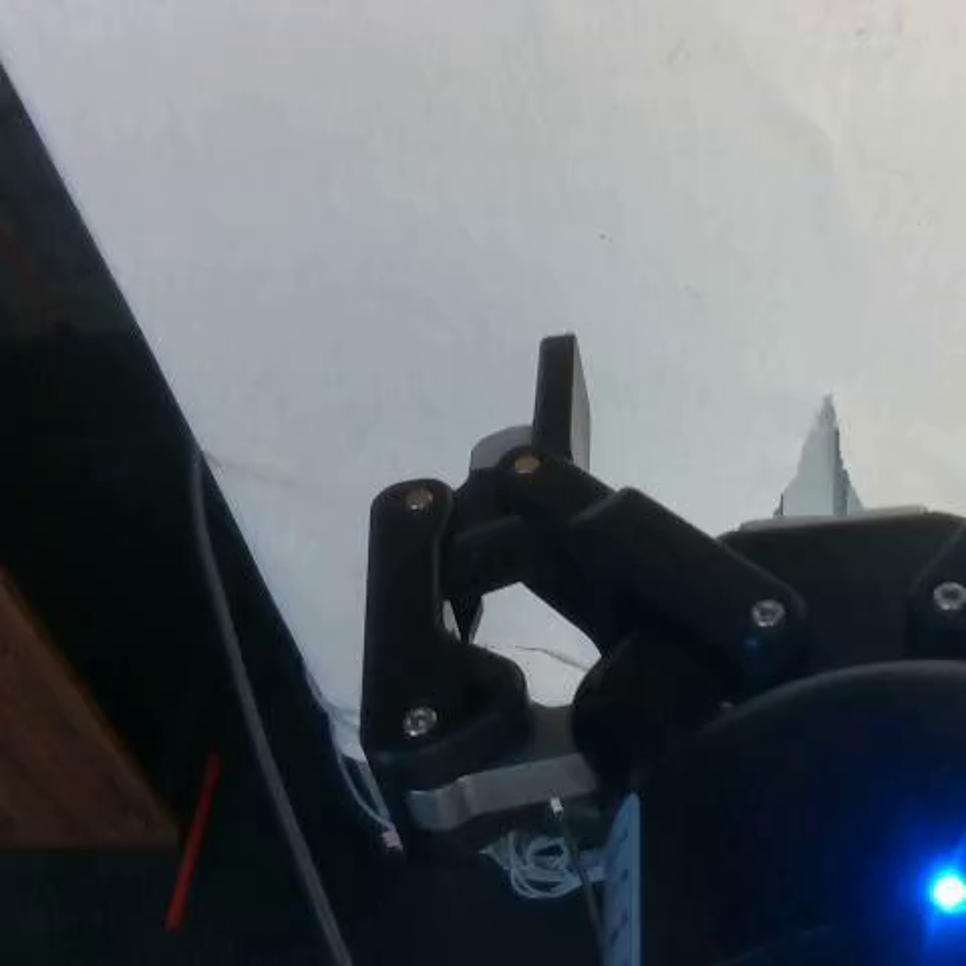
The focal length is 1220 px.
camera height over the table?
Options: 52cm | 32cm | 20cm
52cm
